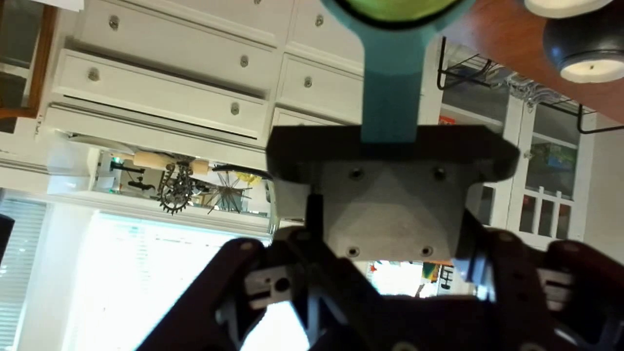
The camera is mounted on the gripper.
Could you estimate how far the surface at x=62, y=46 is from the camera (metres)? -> 1.116 metres
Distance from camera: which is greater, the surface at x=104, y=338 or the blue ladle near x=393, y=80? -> the surface at x=104, y=338
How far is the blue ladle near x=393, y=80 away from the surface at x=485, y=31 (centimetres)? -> 24.8 centimetres
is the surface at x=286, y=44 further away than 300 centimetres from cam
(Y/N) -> N
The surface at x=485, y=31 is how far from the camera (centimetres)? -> 32.3 centimetres
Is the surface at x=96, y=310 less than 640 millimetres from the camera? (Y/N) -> N
